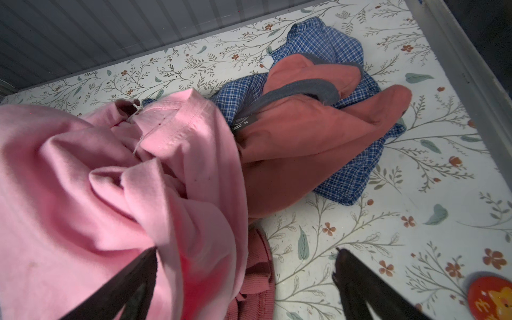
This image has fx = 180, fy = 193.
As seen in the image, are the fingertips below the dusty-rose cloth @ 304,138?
yes

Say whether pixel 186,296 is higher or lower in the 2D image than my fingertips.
lower

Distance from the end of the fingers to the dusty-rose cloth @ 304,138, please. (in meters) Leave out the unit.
0.133

